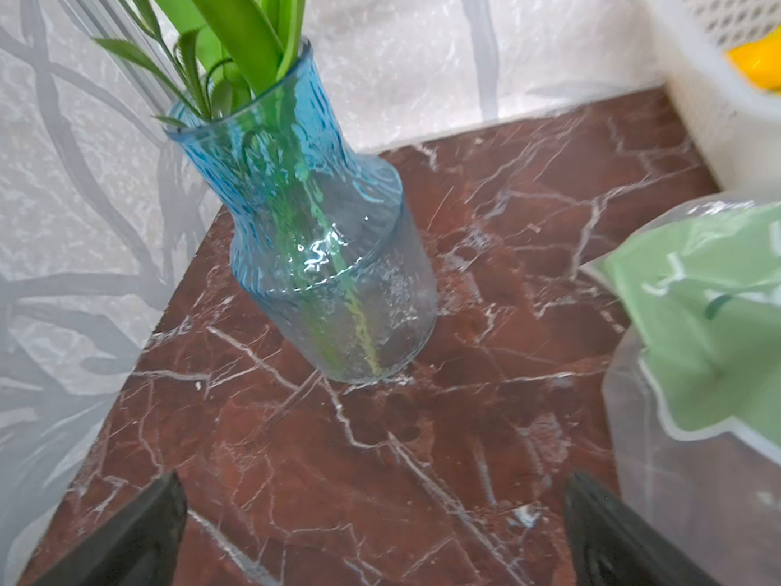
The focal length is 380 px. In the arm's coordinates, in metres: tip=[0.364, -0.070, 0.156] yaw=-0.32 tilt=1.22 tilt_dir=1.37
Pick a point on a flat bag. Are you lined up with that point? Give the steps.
Flat bag: at (768, 351)
Spot straight below the gripper: (463, 569)
Error right in the image ≈ 0.149 m
Error up in the image ≈ 0.059 m
Image right, in the arm's axes = (cos(yaw), sin(yaw)) = (cos(-0.32), sin(-0.32)) = (0.949, -0.315)
Image up, in the arm's axes = (-sin(yaw), cos(yaw)) = (0.315, 0.949)
Move = error right × image right + error up × image up = 0.149 × (0.949, -0.315) + 0.059 × (0.315, 0.949) = (0.160, 0.009) m
New position = tip + move = (0.364, -0.070) + (0.160, 0.009) = (0.524, -0.061) m
Distance to move = √(0.160² + 0.009²) = 0.160 m
Lined up (within 0.02 m)? 0.160 ≥ 0.02, so no
